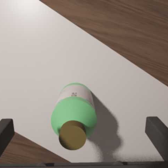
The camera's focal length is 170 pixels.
depth from camera for the bottle located at (74, 116)
Answer:
0.201 metres
Can you tell me which is farther away, the spot at pixel (153, 129) or the spot at pixel (118, 75)?
Answer:
the spot at pixel (118, 75)
Guess how far the spot at pixel (25, 85) is from the lens.
Answer:
0.307 metres
If I'm looking through this camera, how far away is the spot at pixel (161, 37)?
Answer:
0.293 metres
Estimate how far from the lens the spot at pixel (45, 61) is.
Answer:
0.298 metres
